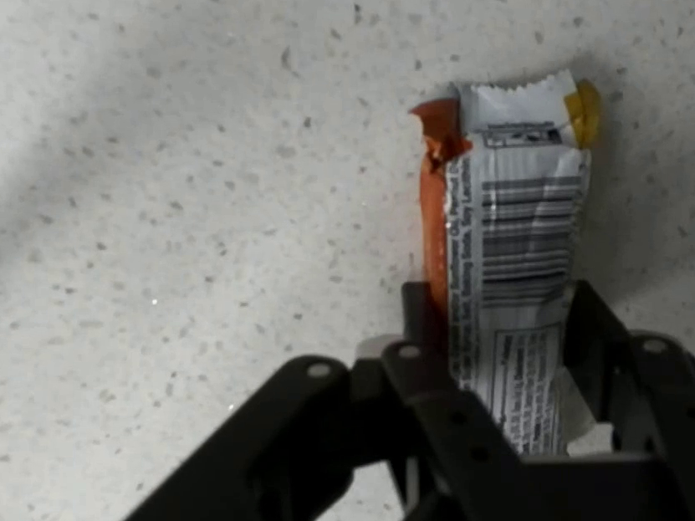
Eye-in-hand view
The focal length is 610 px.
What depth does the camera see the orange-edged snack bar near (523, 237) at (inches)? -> 5.7 inches.
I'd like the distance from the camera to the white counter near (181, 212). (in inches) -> 6.3 inches.
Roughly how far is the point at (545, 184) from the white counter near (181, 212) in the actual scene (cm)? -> 9.2 centimetres.
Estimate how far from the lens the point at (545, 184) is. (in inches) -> 5.5 inches.
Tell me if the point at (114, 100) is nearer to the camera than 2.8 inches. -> No.
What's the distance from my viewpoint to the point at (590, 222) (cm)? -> 17.3 centimetres.
